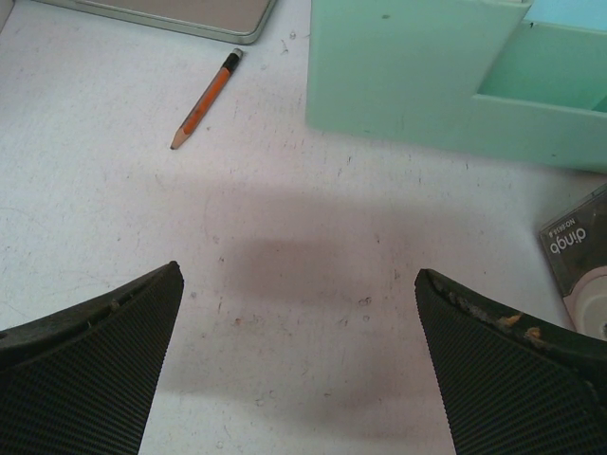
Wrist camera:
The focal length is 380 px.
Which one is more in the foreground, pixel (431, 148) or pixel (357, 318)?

Pixel (357, 318)

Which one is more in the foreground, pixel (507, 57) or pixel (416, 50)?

Pixel (416, 50)

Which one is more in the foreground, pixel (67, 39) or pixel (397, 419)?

Pixel (397, 419)

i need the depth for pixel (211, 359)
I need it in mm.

Roughly 171 millimeters

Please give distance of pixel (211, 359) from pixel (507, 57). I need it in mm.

Roughly 206 millimeters

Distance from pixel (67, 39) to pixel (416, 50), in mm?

Roughly 231 millimeters

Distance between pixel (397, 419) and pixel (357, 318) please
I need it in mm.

Roughly 47 millimeters

